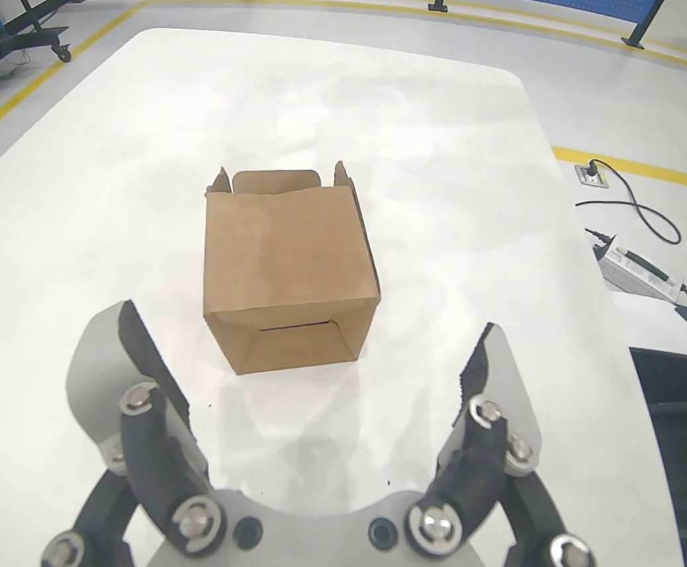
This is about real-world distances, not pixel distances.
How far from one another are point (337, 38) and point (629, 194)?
1.78 metres

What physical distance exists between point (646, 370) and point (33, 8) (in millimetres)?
3903

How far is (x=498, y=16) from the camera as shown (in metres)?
2.44

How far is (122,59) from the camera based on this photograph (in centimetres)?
42.7

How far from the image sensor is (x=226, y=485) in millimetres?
159

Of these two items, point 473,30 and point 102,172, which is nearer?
point 102,172

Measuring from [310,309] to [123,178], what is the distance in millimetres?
270

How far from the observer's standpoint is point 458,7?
7.899 feet

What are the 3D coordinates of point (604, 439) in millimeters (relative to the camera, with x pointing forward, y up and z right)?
(197, -99, 168)

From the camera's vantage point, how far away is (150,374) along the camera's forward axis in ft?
0.26

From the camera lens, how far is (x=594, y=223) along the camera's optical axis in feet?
3.98

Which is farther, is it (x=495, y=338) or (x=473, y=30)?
(x=473, y=30)

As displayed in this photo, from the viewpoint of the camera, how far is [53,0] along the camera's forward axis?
7.367 ft

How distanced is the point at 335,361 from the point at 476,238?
6.85 inches

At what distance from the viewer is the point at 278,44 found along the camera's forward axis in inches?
19.00

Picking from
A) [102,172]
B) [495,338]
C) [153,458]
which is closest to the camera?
[153,458]

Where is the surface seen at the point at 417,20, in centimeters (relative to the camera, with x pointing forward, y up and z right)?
(225.8, 179.9, 50.6)

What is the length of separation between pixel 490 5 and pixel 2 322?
332.1cm

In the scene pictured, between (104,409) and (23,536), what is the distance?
0.16m

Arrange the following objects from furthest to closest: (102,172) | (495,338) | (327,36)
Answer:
(327,36), (102,172), (495,338)

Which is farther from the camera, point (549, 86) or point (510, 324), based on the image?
point (549, 86)

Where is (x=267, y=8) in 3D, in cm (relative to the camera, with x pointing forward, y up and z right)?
(228.5, 197.1, -54.3)

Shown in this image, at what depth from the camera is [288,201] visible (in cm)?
17.3
